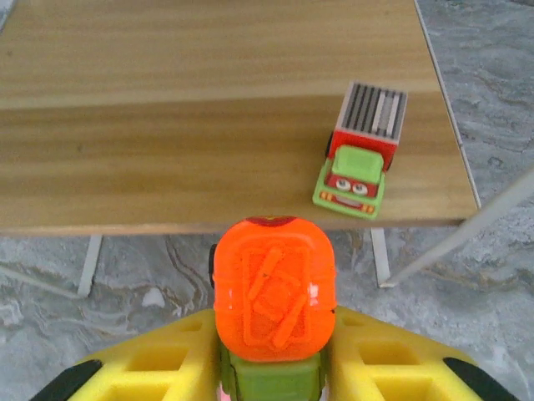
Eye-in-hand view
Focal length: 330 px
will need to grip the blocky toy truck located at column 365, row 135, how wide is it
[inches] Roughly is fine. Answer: 1
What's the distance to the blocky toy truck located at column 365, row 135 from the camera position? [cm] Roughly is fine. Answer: 13
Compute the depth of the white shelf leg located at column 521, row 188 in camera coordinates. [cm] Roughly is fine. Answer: 12
